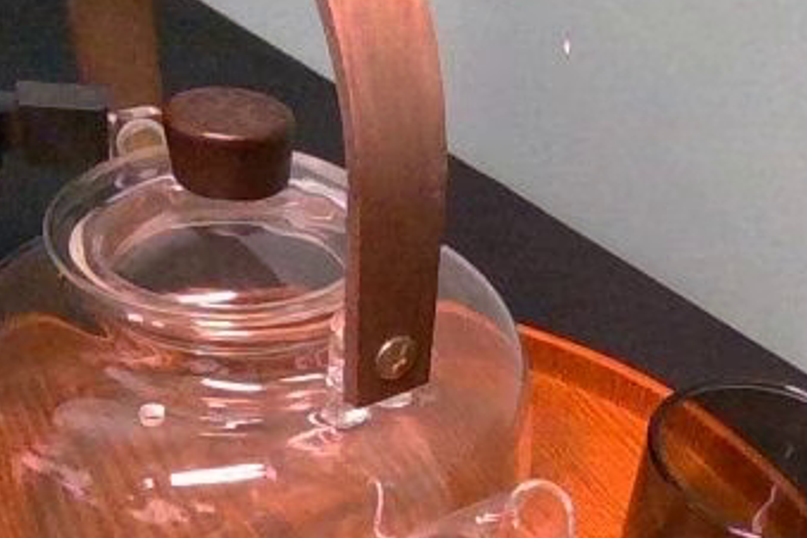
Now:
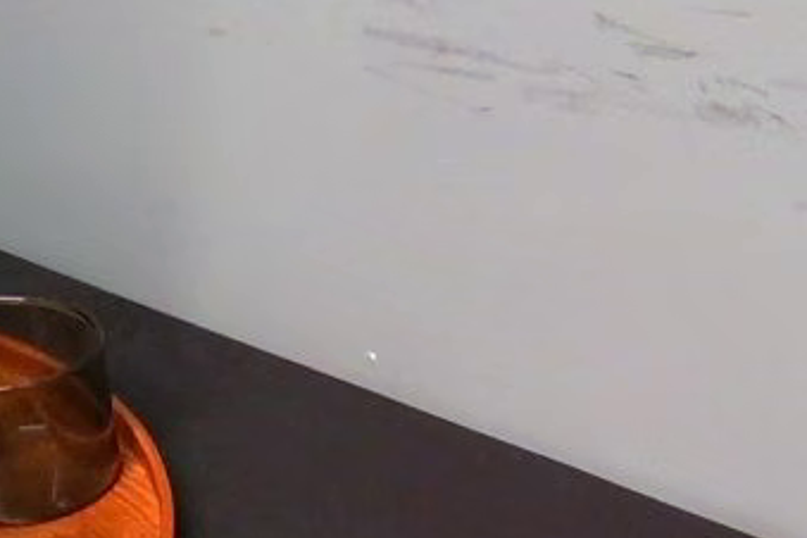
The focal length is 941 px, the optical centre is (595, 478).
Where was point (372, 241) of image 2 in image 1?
out of view
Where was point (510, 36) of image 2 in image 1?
out of view
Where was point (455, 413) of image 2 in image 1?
out of view
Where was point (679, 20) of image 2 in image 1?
out of view
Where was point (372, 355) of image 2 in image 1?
out of view
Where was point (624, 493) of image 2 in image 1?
out of view
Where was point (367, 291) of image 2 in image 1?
out of view
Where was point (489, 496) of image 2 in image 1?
out of view
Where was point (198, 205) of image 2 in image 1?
out of view
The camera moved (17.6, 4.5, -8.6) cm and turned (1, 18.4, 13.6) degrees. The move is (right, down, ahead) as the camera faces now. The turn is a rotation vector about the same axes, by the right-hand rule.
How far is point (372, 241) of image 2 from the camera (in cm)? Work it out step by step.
Match in image 1: out of view, so can't triangulate
Depth by eye ≈ 43.2 cm
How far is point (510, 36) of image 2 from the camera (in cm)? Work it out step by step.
Match in image 1: out of view, so can't triangulate
Depth by eye ≈ 36.2 cm
